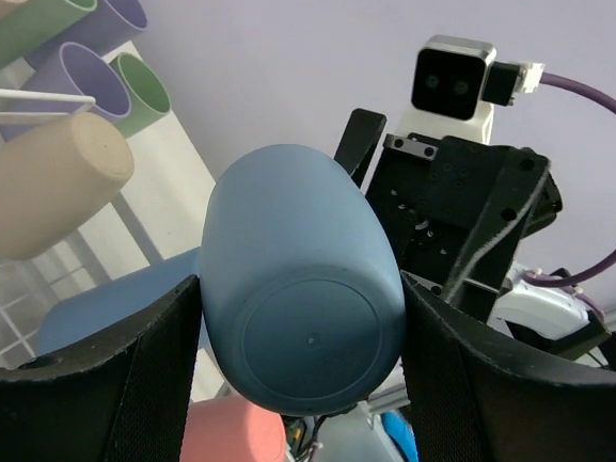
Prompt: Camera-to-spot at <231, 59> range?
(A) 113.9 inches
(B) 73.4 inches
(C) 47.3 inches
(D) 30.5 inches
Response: D

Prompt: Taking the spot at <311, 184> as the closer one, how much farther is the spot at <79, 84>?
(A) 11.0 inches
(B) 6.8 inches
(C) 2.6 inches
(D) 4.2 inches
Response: A

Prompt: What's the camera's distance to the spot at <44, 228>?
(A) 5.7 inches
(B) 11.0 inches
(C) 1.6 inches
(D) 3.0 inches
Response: B

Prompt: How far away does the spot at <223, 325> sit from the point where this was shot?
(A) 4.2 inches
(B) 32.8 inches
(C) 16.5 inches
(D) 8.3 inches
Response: A

